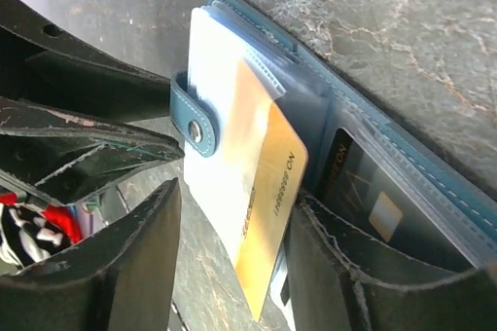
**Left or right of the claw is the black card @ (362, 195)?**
Right

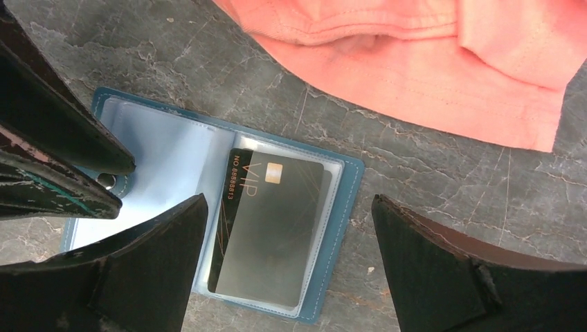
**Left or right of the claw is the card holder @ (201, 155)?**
Left

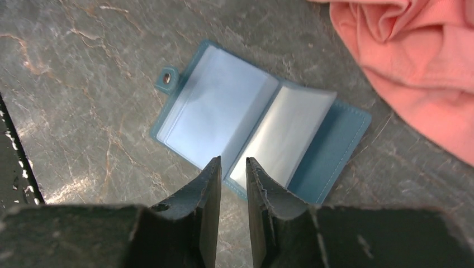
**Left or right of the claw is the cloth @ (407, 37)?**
Right

